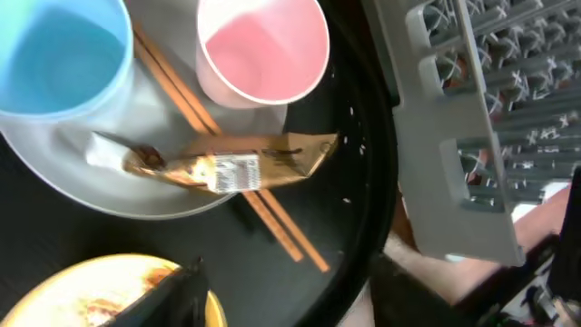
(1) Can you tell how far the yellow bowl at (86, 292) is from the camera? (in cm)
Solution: 20.0 cm.
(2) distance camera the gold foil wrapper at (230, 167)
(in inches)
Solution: 7.7 in.
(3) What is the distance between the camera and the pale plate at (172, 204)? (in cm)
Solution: 21.6 cm.
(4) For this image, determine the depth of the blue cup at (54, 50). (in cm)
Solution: 19.2 cm.
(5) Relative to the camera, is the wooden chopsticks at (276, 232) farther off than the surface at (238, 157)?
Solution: Yep.
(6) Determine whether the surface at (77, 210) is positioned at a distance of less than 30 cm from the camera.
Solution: Yep.
